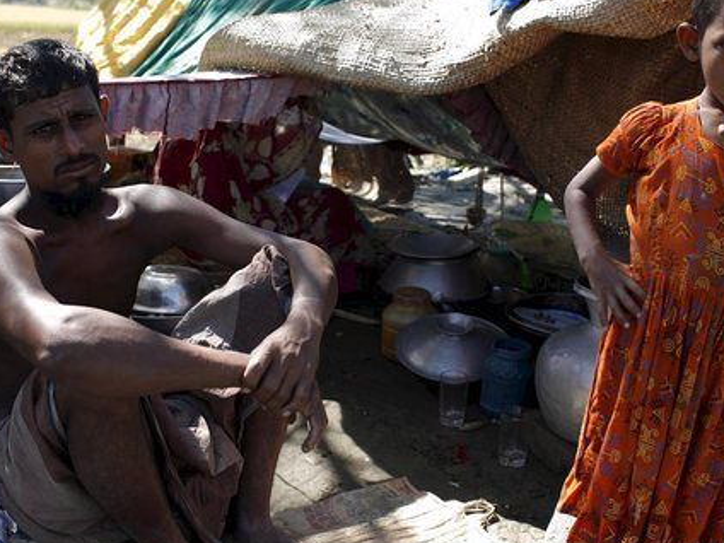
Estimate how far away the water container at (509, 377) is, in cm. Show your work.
Edges: (511, 336), (501, 418)
Actual size ≈ 32.9 cm
Size in pixels = √((511 - 501)² + (418 - 336)²) = 83 px
Focal length ≈ 880 px
Depth = focal length × actual size / size in pixels = 880 × 32.9 / 83 = 348.8 cm
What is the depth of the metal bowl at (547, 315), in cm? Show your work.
Edges: (512, 325), (580, 300)
Actual size ≈ 33.5 cm
Size in pixels = √((580 - 512)² + (325 - 300)²) = 72 px
Depth = focal length × actual size / size in pixels = 880 × 33.5 / 72 = 409.4 cm
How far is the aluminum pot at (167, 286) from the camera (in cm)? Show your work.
Edges: (136, 288), (210, 288)
Actual size ≈ 29.6 cm
Size in pixels = 210 - 136 = 74 px
Depth = focal length × actual size / size in pixels = 880 × 29.6 / 74 = 352.0 cm
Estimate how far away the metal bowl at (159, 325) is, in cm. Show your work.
Edges: (130, 315), (180, 319)
Actual size ≈ 19.0 cm
Size in pixels = √((180 - 130)² + (319 - 315)²) = 50 px
Depth = focal length × actual size / size in pixels = 880 × 19.0 / 50 = 334.4 cm
